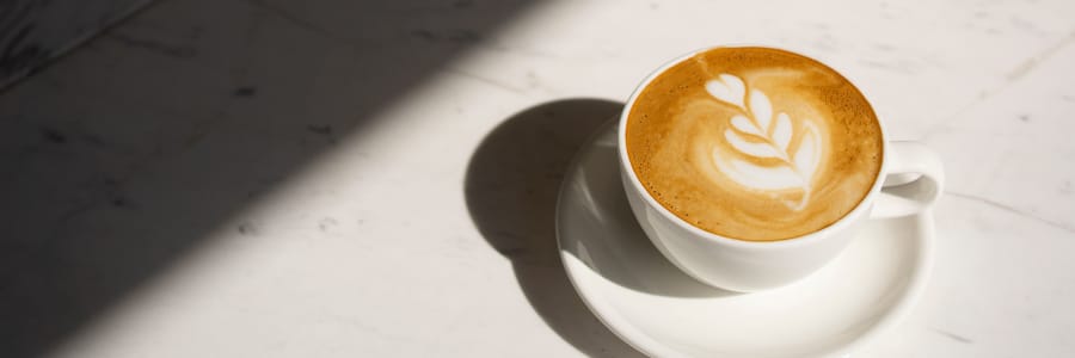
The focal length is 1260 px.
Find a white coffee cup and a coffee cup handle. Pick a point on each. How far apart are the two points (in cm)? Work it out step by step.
White coffee cup: at (780, 253), depth: about 43.9 cm
Coffee cup handle: at (909, 180), depth: about 47.7 cm
Gap across the image: about 6.2 cm
Depth gap = 47.7 - 43.9 = 3.8 cm
Straight-line distance = sqrt(gap across the image^2 + depth gap^2) = sqrt(6.2^2 + 3.8^2) = 7.3 cm
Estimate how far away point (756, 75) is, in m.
0.477
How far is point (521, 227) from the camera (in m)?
0.537
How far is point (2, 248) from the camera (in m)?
0.545
